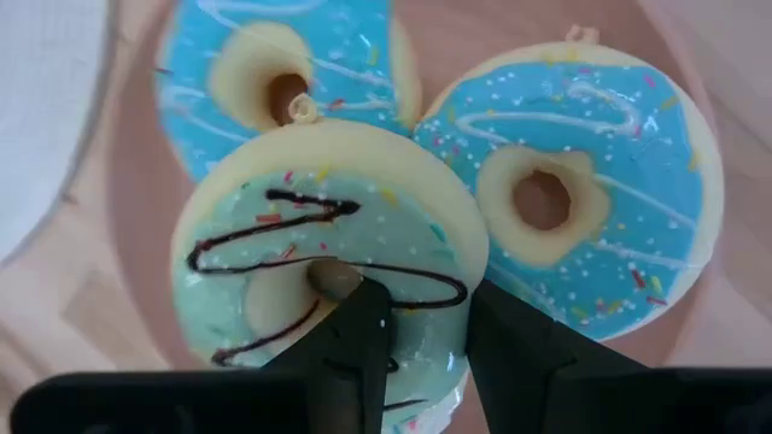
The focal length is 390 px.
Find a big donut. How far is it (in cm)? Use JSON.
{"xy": [563, 112], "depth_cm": 9.3}
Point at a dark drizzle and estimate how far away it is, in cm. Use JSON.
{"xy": [335, 209], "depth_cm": 8.3}
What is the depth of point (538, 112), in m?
0.095
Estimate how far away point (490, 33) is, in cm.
12.4
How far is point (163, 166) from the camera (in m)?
0.162
